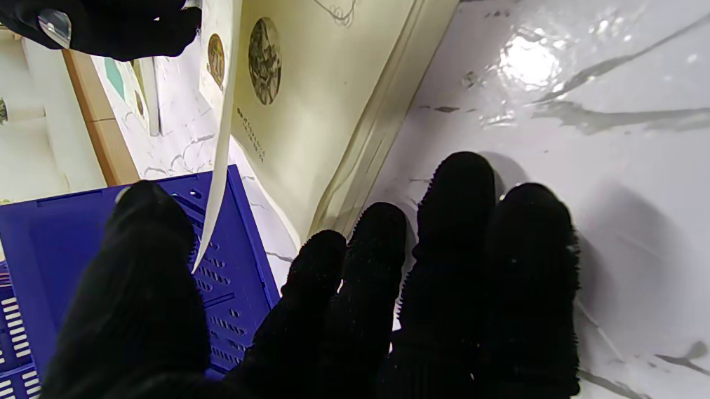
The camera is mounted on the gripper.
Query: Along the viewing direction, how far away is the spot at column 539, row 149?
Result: 96 mm.
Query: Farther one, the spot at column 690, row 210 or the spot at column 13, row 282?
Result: The spot at column 13, row 282.
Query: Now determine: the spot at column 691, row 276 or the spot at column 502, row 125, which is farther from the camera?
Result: The spot at column 502, row 125.
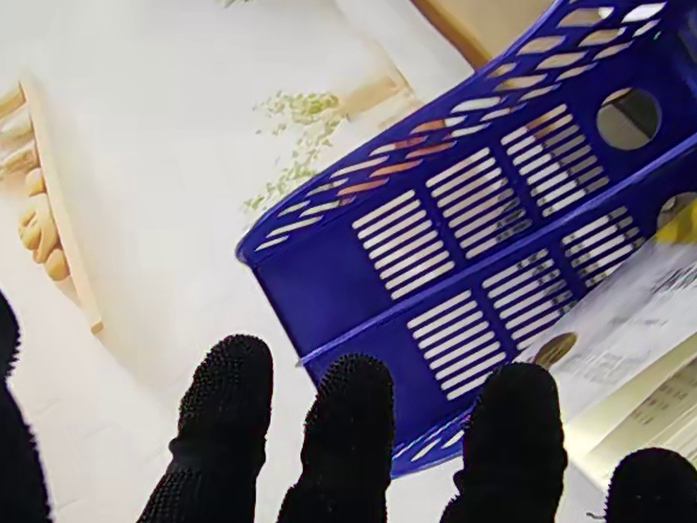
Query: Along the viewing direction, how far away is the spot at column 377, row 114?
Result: 766 mm.
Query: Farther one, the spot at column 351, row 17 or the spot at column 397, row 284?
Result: The spot at column 351, row 17.
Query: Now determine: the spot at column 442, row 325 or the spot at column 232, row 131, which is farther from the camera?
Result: The spot at column 232, row 131.
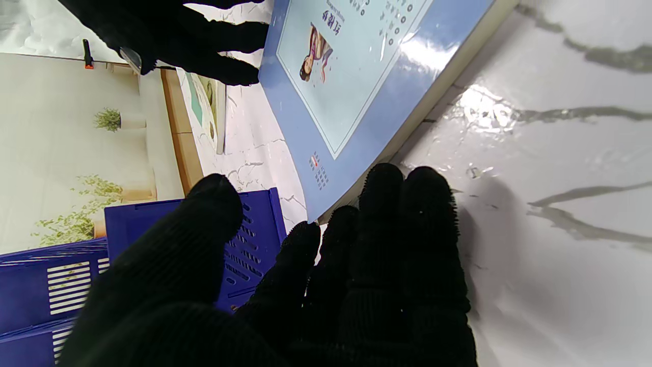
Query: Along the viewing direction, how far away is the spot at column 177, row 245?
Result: 62 mm.
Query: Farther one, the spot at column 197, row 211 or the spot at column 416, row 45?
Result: The spot at column 416, row 45.
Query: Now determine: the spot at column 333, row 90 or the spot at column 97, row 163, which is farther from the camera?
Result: The spot at column 97, row 163.
